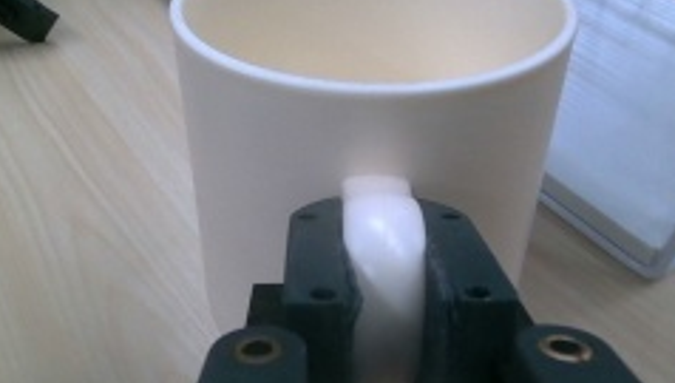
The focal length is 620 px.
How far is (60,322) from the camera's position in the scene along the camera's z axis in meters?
0.215

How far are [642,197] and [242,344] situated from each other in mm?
206

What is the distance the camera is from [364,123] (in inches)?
3.63

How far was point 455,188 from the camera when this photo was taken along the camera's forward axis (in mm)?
105

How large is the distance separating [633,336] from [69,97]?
27.1cm

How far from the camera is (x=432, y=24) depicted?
18.3 centimetres

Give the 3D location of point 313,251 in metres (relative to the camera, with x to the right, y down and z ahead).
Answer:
(-0.003, 0.008, 0.084)

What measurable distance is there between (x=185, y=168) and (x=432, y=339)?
0.207 metres

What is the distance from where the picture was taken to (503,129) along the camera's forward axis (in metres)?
0.101

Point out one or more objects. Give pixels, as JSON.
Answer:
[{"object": "cream mug", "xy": [372, 89]}]

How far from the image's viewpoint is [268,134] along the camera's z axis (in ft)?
0.319

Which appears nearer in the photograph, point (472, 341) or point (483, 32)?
point (472, 341)

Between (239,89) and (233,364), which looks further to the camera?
(239,89)

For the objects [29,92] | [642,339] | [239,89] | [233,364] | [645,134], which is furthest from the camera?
[29,92]

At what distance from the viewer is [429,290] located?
0.082 m

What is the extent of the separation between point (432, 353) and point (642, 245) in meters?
0.166

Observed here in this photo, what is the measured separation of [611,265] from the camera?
0.228 m

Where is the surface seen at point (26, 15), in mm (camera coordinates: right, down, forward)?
(-163, -92, 321)
